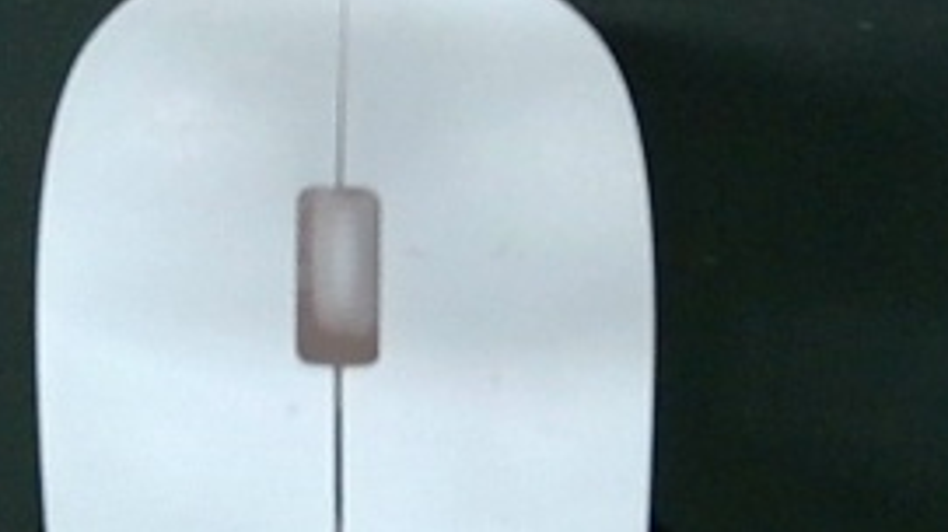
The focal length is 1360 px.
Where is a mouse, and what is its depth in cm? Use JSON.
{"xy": [344, 201], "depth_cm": 11.5}
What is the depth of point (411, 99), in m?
0.115
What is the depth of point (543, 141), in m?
0.116
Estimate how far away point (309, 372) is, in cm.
11.6
